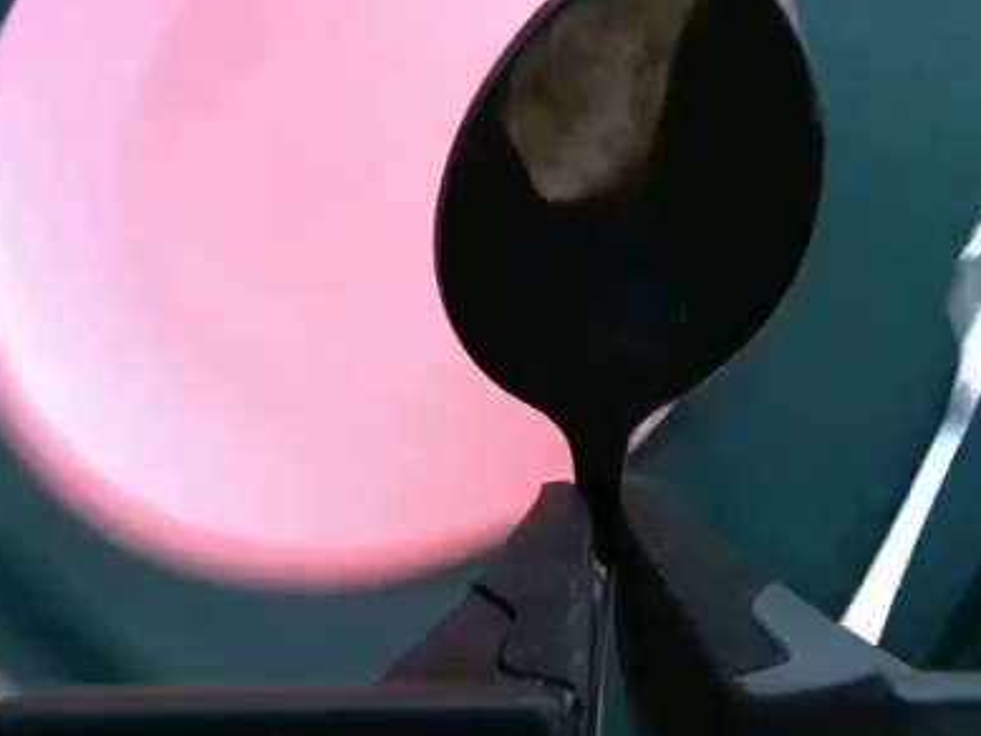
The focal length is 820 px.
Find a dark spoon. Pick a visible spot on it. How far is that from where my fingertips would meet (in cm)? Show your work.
Where the fingertips would meet: pixel (598, 516), depth ≈ 10.9 cm
Dark spoon: pixel (616, 273), depth ≈ 9.6 cm
Forward = object depth − fingertip depth = 9.6 − 10.9 = -1.3 cm
Right of the fingertips ≈ 0.1 cm
Down from the fingertips ≈ -3.1 cm
Distance = √(forward² + right² + down²) = √((-1.3)² + 0.1² + (-3.1)²) = 3.4 cm
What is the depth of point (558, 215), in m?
0.09
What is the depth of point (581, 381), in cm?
9.8
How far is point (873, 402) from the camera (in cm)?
20.8
